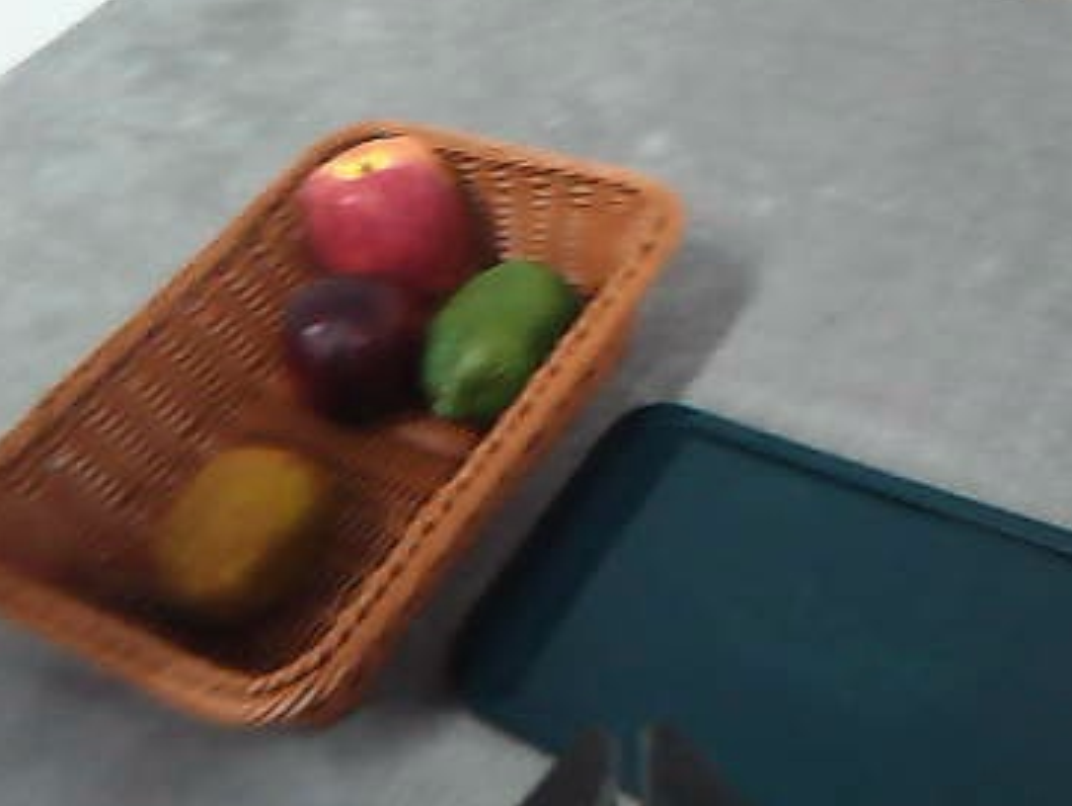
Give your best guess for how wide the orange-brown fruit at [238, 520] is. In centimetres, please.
5.7cm.
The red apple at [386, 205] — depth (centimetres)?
56.2cm.
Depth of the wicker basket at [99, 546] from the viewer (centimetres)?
54.1cm.
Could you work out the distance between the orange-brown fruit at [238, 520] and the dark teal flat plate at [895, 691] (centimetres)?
24.1cm.
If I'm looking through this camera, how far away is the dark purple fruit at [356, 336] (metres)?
0.533m.
